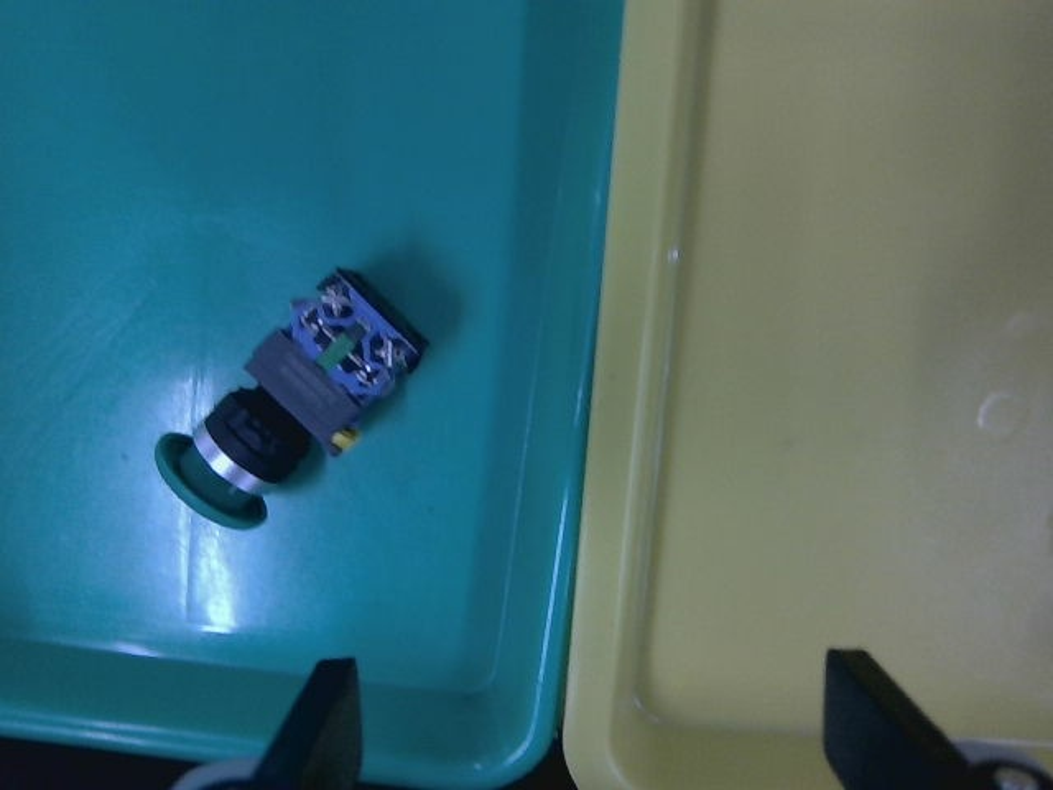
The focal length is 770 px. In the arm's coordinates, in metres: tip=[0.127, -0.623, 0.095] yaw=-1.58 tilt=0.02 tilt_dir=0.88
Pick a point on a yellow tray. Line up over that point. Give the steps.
Yellow tray: pixel (820, 435)
Where the gripper would land: (574, 576)
Gap right in the image ≈ 0.082 m
Gap up in the image ≈ 0.034 m
Image right, in the arm's axes = (cos(yaw), sin(yaw)) = (cos(-1.58), sin(-1.58)) = (-0.009, -1.000)
Image up, in the arm's axes = (-sin(yaw), cos(yaw)) = (1.000, -0.009)
Move = gap right × image right + gap up × image up = 0.082 × (-0.009, -1.000) + 0.034 × (1.000, -0.009) = (0.033, -0.082) m
Target = tip + move = (0.127, -0.623) + (0.033, -0.082) = (0.160, -0.705) m
Length of the move = √(0.033² + (-0.082)²) = 0.088 m
Lined up before moving (within 0.02 m)? 0.088 ≥ 0.02, so no
